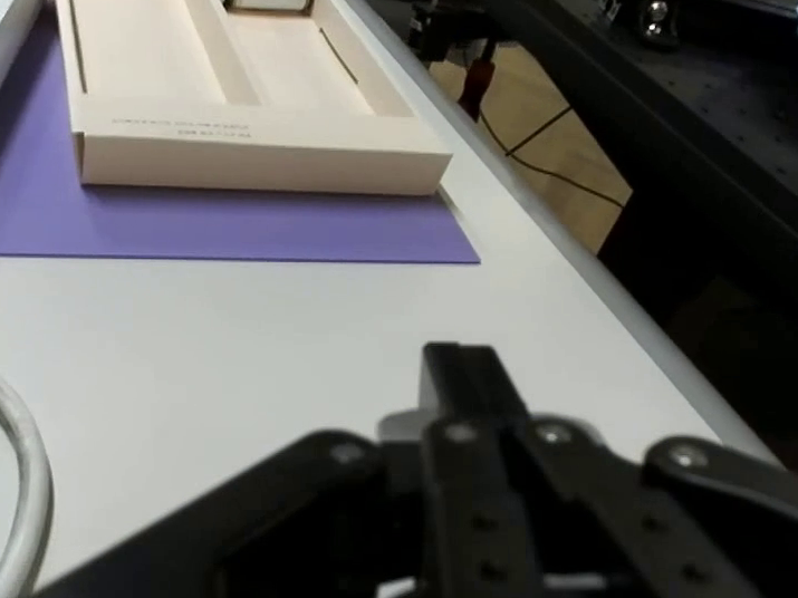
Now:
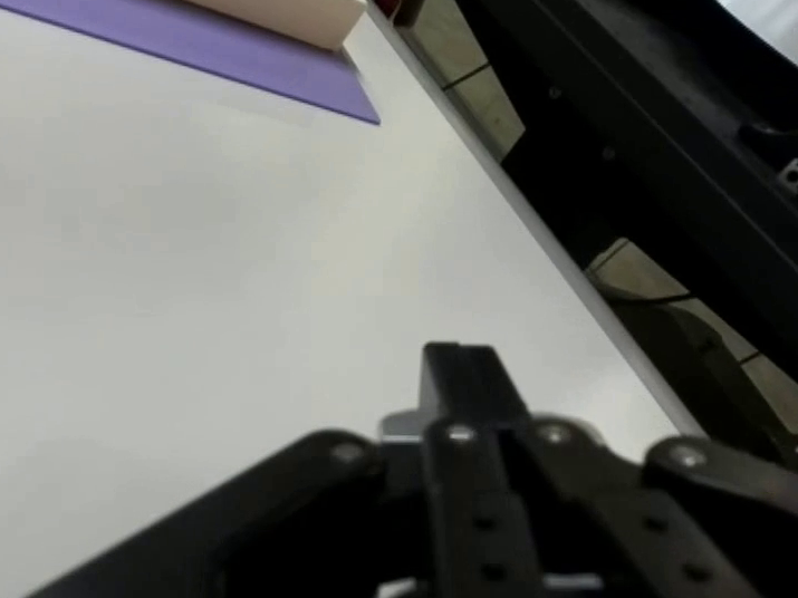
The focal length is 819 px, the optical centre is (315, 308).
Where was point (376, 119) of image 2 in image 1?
[476, 259]
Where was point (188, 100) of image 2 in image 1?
[311, 298]
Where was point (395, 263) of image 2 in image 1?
hidden
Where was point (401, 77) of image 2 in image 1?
[496, 198]
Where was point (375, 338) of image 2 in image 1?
hidden
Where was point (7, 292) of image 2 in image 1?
hidden
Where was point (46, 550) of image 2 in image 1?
out of view
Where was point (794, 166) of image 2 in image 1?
out of view
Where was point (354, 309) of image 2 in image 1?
hidden
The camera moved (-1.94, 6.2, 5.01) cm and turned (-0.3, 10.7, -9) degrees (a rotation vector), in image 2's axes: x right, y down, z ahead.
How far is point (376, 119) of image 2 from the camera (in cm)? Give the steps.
Same point in image 1: (476, 259)
Lens distortion: small
Without the rotation = (476, 259) rotated by (0.3, -10.7, 9) degrees = (328, 269)
Parallax in y = 269 - 119 = 150 px
Pixels from centre = 269 - 308 = -39 px
Depth = (focal length · move down - pixels from centre · move ahead) / parallax = (819 · 6.2 - (-39) · 5.01) / 150 = (5077.8 - (-195.39)) / 150 = 5273.19 / 150 = 35.2 cm
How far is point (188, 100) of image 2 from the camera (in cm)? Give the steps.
Same point in image 1: (311, 298)
Lens distortion: small
Without the rotation = (311, 298) rotated by (0.3, -10.7, 9) degrees = (159, 281)
Parallax in y = 281 - 100 = 181 px
Pixels from centre = 281 - 308 = -27 px
Depth = (focal length · move down - pixels from centre · move ahead) / parallax = (819 · 6.2 - (-27) · 5.01) / 181 = (5077.8 - (-135.27)) / 181 = 5213.07 / 181 = 28.8 cm
